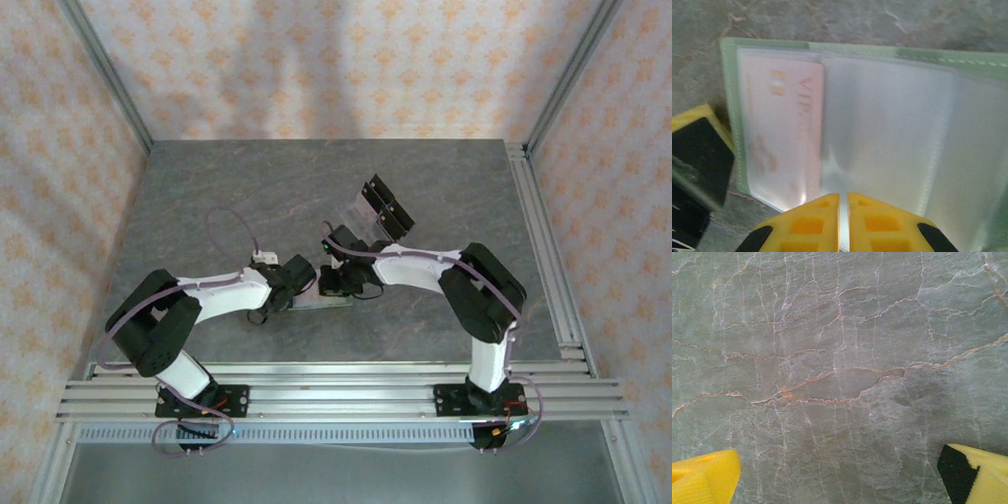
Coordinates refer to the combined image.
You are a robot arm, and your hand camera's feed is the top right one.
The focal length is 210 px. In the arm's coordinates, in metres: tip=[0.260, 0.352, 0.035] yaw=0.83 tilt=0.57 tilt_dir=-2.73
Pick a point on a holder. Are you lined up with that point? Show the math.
Holder: pixel (882, 51)
Going straight down, the gripper lands at: (859, 184)
Gap right in the picture ≈ 0.011 m
Gap up in the picture ≈ 0.065 m
Picture right, in the arm's axes = (cos(yaw), sin(yaw)) = (cos(0.83), sin(0.83)) = (0.675, 0.738)
Picture up, in the arm's axes = (-sin(yaw), cos(yaw)) = (-0.738, 0.675)
Move = gap right * picture right + gap up * picture up = 0.011 * (0.675, 0.738) + 0.065 * (-0.738, 0.675) = (-0.041, 0.052) m
Goal = tip + move = (0.260, 0.352) + (-0.041, 0.052) = (0.219, 0.404) m
Length of the move = sqrt((-0.041)^2 + 0.052^2) = 0.066 m
Lined up (within 0.02 m)? 0.066 >= 0.02, so no
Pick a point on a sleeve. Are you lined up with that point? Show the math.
Sleeve: pixel (887, 136)
Going straight down, the gripper lands at: (859, 184)
Gap right in the picture ≈ 0.015 m
Gap up in the picture ≈ 0.028 m
Picture right, in the arm's axes = (cos(yaw), sin(yaw)) = (cos(0.83), sin(0.83)) = (0.675, 0.738)
Picture up, in the arm's axes = (-sin(yaw), cos(yaw)) = (-0.738, 0.675)
Move = gap right * picture right + gap up * picture up = 0.015 * (0.675, 0.738) + 0.028 * (-0.738, 0.675) = (-0.011, 0.030) m
Goal = tip + move = (0.260, 0.352) + (-0.011, 0.030) = (0.249, 0.382) m
Length of the move = sqrt((-0.011)^2 + 0.030^2) = 0.032 m
Lined up (within 0.02 m)? 0.032 >= 0.02, so no
